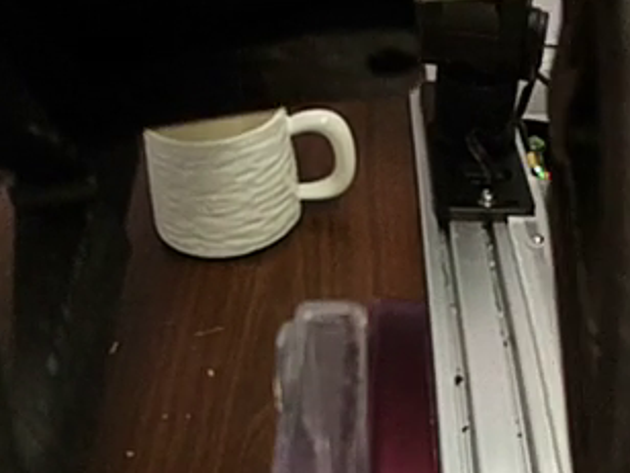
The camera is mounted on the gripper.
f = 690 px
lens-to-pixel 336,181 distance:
460 mm
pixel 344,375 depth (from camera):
79 mm
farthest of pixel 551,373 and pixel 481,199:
pixel 481,199
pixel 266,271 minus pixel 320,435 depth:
361 mm
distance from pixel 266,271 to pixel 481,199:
155 mm
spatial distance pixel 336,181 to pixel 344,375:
384 mm
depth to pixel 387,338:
84 mm
